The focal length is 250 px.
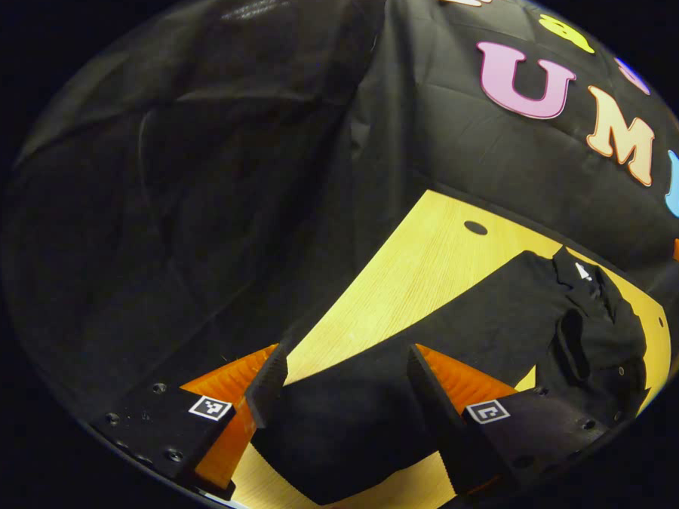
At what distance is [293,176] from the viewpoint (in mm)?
446

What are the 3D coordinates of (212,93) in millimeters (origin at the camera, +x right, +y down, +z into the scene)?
(-162, -225, 197)

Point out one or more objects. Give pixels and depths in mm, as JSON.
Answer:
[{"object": "table", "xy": [413, 280], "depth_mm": 267}]

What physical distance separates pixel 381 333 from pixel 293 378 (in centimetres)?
8.9

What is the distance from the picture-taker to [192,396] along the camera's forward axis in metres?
0.064

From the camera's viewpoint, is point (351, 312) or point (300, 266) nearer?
point (351, 312)

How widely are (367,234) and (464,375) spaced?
83.3 centimetres

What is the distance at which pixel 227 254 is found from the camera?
1.058ft

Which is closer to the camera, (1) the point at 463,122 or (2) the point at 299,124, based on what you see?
(2) the point at 299,124

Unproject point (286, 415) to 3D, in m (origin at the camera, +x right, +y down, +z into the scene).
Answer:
(-0.039, 0.128, 0.129)

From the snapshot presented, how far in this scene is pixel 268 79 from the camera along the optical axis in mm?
260

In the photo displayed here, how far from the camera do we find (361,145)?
2.264ft

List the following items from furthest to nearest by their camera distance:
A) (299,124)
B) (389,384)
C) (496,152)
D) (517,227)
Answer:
(496,152), (517,227), (299,124), (389,384)

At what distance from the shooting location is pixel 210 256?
0.291 meters

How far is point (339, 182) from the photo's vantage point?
0.730 meters

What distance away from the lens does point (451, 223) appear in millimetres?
411

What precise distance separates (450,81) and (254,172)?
26.05 inches

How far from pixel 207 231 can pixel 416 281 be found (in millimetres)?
272
